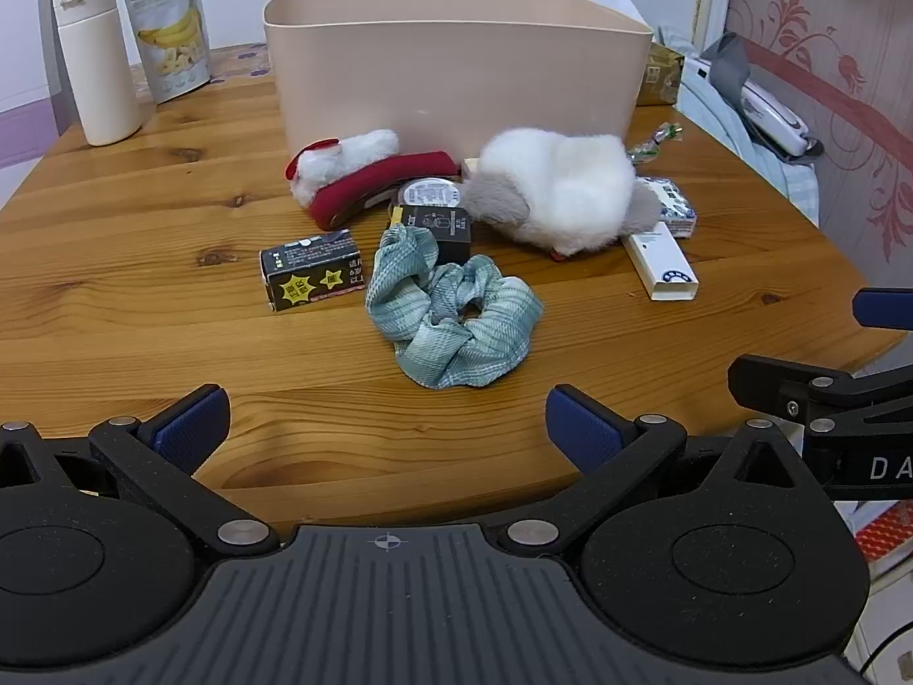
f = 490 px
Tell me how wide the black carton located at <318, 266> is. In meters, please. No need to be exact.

0.03

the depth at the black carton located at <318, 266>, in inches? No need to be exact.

10

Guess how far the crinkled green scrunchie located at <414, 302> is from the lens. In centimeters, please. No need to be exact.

21

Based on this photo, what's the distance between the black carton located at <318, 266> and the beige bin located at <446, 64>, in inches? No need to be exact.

6

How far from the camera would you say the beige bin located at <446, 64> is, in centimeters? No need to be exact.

28

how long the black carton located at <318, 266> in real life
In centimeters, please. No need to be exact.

5

